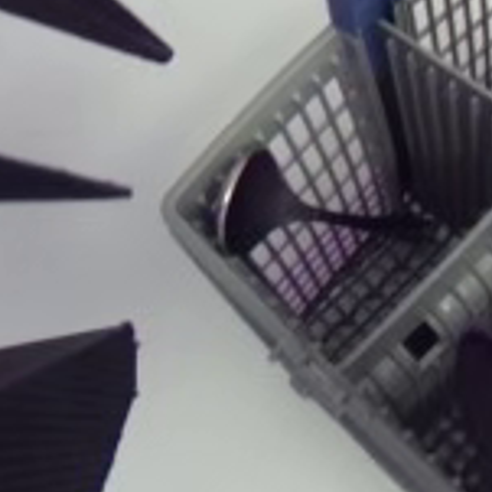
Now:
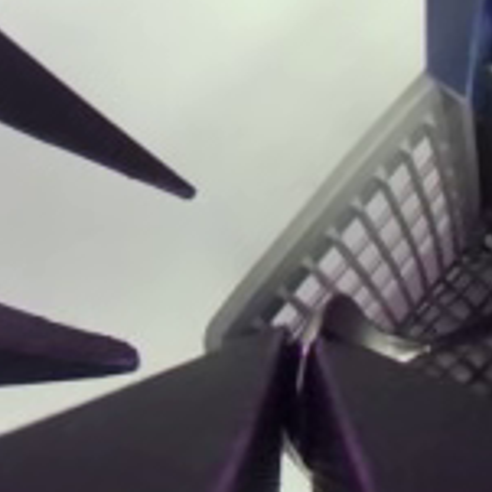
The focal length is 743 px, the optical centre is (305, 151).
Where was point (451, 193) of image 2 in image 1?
[367, 145]
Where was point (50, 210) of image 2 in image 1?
hidden
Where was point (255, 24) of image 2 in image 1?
[235, 41]
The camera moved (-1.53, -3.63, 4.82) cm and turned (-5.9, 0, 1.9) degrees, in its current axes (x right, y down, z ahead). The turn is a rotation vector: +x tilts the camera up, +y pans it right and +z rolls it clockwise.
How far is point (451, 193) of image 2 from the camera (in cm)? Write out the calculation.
Match in image 1: (367, 145)
Lens distortion: small
Corrected for the turn = (367, 145) rotated by (5.9, 0, -1.9) degrees = (366, 66)
Parallax in y = 66 − 193 = -127 px
Pixels from centre = 66 − 151 = -85 px
Depth = (focal length × move down − pixels from centre × move ahead) / parallax = (743 × (-3.63) − (-85) × 4.82) / (-127) = (-2697.09 − (-409.7)) / (-127) = -2287.39 / (-127) = 18.0 cm
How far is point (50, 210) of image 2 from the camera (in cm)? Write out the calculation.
Match in image 1: hidden, so can't triangulate
Estimated depth ≈ 28.7 cm
